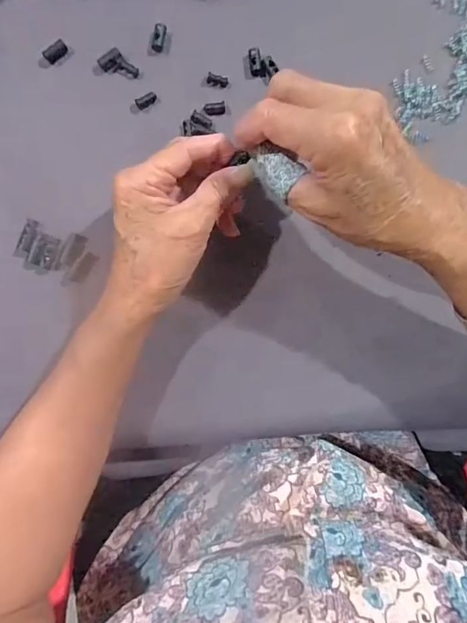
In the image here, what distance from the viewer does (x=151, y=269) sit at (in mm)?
246

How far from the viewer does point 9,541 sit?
248mm

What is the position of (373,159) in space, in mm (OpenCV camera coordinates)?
(69, -75, 204)

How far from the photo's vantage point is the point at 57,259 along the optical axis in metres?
0.30

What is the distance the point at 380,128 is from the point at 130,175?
0.465ft

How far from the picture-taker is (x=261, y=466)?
35.4 cm

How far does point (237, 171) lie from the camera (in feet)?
0.87

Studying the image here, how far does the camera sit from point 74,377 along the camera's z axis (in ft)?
0.84

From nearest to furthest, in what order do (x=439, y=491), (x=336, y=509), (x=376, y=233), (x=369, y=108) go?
1. (x=369, y=108)
2. (x=376, y=233)
3. (x=336, y=509)
4. (x=439, y=491)

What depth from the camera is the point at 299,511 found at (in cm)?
29.6

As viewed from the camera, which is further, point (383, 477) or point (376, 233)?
point (383, 477)

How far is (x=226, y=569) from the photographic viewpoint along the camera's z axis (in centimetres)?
24.4

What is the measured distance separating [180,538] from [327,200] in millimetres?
280

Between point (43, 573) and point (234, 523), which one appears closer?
point (43, 573)

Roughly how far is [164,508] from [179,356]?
0.498ft

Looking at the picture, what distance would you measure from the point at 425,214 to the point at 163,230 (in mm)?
145

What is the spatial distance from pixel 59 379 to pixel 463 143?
1.178ft

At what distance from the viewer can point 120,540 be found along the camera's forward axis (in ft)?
1.22

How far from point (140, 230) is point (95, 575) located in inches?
12.22

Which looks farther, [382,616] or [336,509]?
[336,509]

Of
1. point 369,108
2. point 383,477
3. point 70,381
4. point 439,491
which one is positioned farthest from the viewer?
point 439,491

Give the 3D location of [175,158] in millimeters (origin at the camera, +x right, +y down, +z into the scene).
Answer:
(-36, -94, 251)

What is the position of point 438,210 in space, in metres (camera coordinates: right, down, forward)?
(0.110, -0.054, 0.221)
